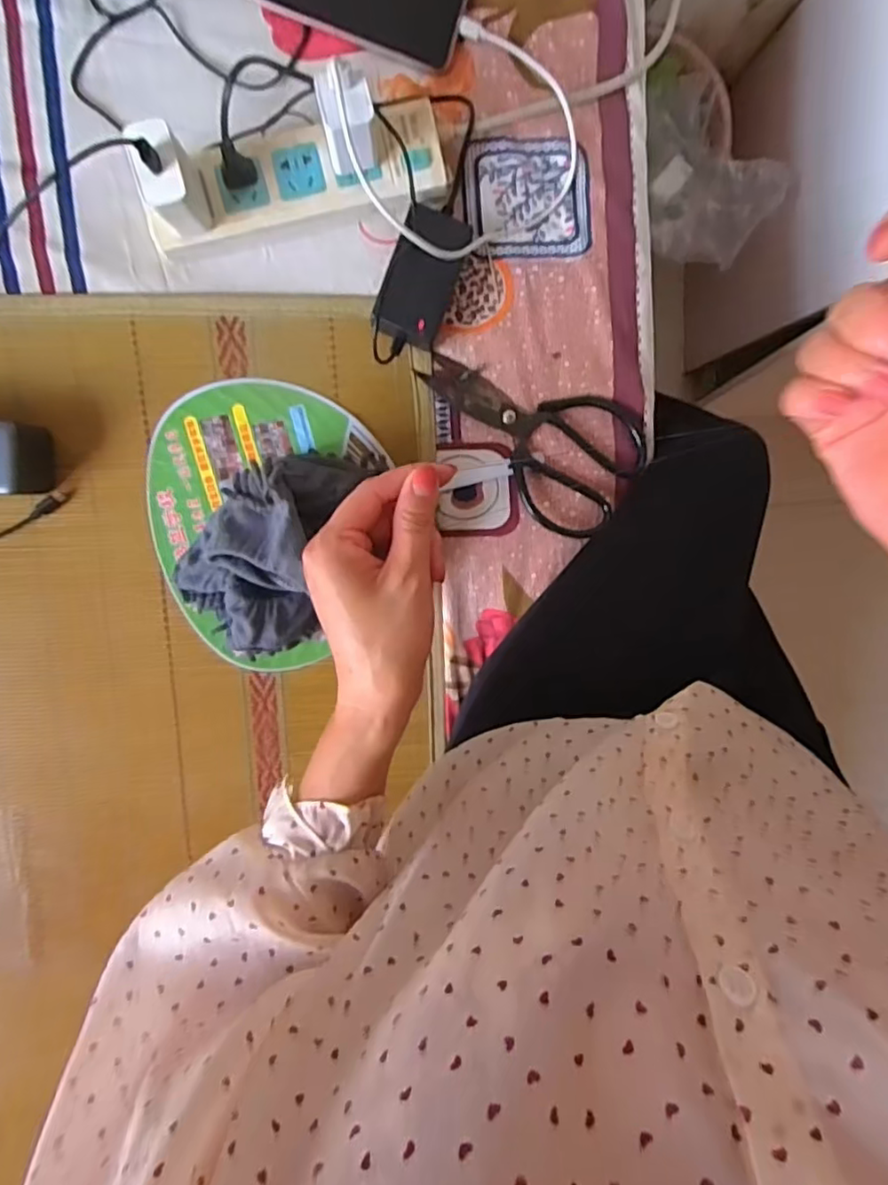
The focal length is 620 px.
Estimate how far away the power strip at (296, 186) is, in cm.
45.4
